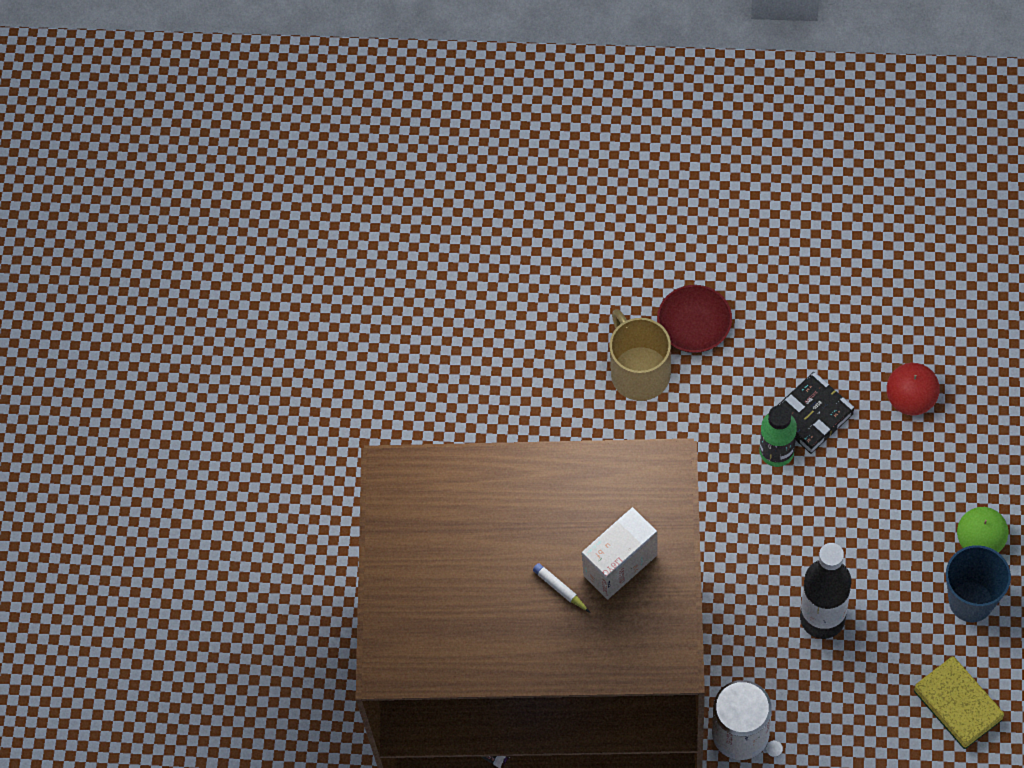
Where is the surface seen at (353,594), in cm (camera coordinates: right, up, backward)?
(-21.2, -28.1, -379.0)

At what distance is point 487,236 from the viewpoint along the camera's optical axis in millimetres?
4005

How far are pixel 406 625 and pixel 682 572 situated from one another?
32.7 cm

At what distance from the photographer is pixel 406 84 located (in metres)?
4.116

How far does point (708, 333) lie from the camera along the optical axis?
391.9cm

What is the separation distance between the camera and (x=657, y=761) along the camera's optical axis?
12.025ft

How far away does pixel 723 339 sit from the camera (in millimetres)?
3884

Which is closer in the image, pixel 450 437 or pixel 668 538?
pixel 668 538

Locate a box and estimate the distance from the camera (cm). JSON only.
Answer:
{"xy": [619, 553], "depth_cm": 323.0}

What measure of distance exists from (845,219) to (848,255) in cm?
5.7

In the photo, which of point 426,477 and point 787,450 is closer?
point 426,477

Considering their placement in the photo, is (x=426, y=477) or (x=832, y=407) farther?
(x=832, y=407)

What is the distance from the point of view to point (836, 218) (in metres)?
3.988

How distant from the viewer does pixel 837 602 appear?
361.1 centimetres

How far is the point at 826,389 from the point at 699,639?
68.7cm

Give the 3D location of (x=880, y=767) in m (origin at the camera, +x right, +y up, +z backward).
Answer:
(0.475, -0.494, -3.654)

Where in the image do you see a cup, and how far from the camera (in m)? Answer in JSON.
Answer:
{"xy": [976, 582], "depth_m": 3.747}

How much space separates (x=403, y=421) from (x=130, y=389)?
0.385m

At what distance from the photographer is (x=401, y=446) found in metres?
3.383
